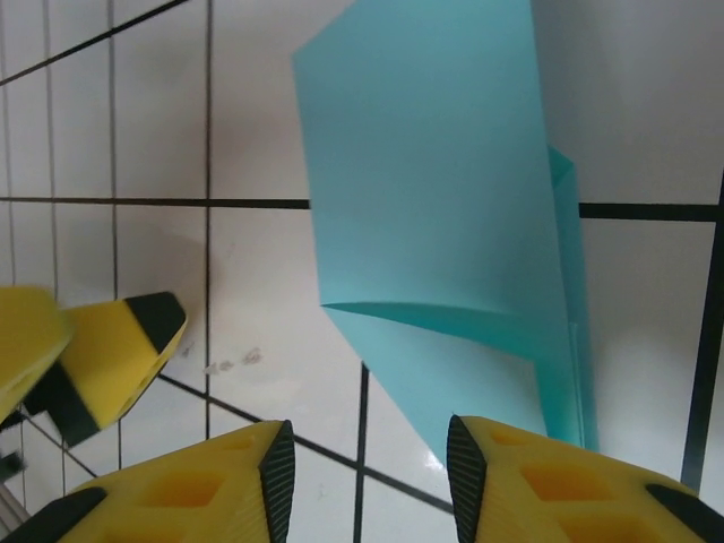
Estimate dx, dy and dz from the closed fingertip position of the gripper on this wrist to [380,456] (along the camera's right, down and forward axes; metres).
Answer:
(0.005, 0.033, 0.073)

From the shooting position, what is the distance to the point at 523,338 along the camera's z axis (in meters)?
0.12

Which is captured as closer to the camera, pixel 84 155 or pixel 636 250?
pixel 636 250

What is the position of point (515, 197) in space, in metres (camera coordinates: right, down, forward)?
(0.042, -0.022, 0.123)

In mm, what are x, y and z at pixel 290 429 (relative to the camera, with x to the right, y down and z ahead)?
(-15, 32, 92)

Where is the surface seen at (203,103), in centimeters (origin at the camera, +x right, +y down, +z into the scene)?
(-7.7, -8.4, 21.7)

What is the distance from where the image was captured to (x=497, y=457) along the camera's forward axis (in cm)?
7.1

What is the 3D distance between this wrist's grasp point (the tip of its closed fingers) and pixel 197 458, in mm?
36

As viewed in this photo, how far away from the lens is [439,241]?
0.14m

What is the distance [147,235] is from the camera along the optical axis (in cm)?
25.7

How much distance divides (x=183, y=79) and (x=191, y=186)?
54 mm

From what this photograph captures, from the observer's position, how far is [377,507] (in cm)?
16.9

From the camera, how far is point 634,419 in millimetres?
115

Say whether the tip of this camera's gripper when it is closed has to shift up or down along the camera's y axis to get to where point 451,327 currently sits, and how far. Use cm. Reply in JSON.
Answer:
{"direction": "up", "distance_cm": 1.9}

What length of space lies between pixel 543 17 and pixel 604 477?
116 millimetres

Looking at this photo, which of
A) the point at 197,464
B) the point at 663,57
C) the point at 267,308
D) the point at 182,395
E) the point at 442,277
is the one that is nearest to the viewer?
the point at 197,464

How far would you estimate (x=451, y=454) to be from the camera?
9.0 centimetres

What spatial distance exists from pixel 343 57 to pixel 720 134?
0.12 metres

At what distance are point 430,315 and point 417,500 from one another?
69mm

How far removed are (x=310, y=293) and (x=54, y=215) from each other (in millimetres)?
271

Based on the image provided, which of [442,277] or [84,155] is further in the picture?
[84,155]

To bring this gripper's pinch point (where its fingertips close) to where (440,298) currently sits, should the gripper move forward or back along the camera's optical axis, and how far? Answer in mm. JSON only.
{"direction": "forward", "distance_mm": 47}

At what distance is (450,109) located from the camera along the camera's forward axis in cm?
13.4

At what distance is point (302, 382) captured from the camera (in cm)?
18.8

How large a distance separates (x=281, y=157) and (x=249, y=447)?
0.14 metres

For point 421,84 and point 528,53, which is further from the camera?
point 421,84

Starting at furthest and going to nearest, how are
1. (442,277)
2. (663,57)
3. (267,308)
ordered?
(267,308)
(442,277)
(663,57)
